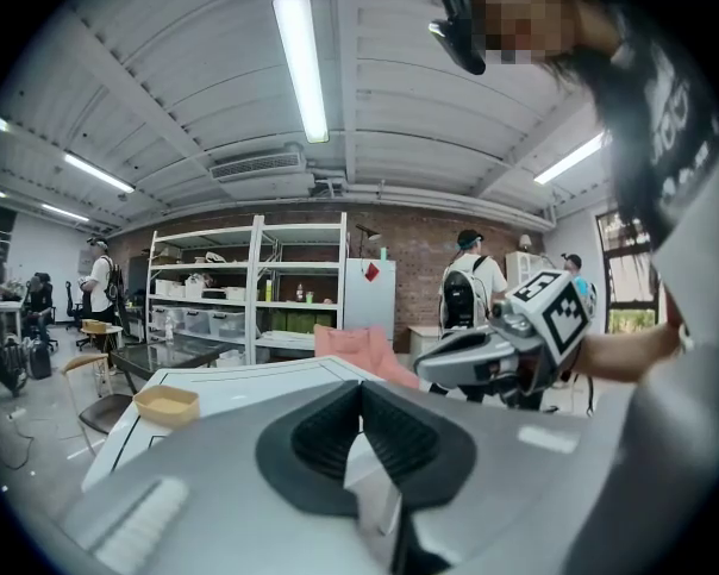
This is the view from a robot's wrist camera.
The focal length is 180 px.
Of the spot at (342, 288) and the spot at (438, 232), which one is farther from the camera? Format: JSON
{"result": "spot at (438, 232)"}
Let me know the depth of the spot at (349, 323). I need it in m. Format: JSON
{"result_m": 1.86}
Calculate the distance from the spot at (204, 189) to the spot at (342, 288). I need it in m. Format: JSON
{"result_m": 3.19}
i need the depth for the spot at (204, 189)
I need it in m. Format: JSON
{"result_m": 2.38}
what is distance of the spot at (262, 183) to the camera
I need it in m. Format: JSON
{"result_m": 2.08}
